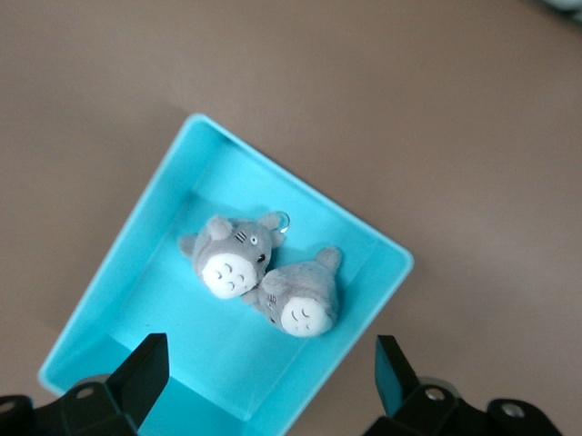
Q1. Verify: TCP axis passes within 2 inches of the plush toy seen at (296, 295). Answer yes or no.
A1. yes

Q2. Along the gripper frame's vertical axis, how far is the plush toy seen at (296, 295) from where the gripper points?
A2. down 2.9 centimeters

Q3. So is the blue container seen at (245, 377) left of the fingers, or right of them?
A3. left

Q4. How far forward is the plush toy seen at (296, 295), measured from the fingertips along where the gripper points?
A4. 19.0 centimeters

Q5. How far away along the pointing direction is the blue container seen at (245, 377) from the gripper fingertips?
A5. 27.7 centimeters

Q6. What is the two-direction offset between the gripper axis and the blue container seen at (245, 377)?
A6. left 5.2 centimeters and down 16.4 centimeters

